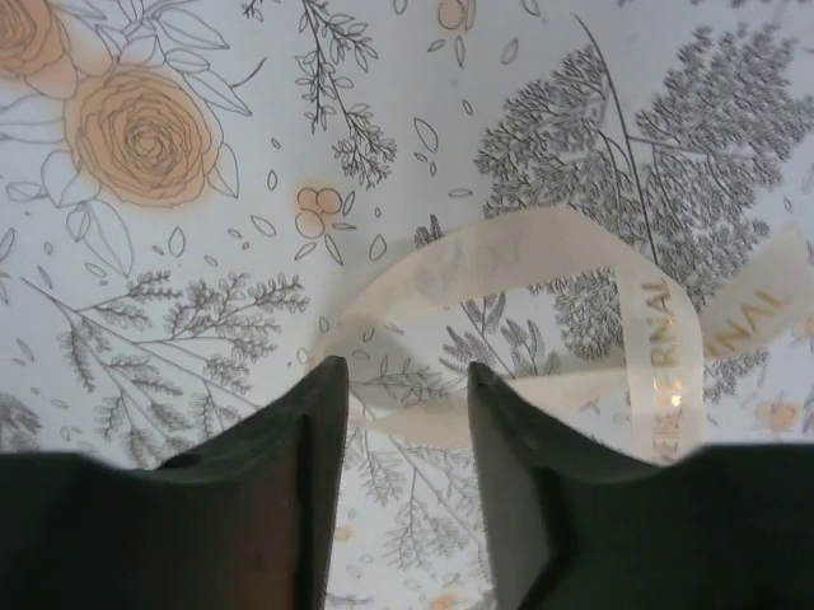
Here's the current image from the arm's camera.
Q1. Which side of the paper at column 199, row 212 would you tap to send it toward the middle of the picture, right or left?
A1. left

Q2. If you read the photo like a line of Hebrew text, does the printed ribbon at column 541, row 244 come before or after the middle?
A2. before

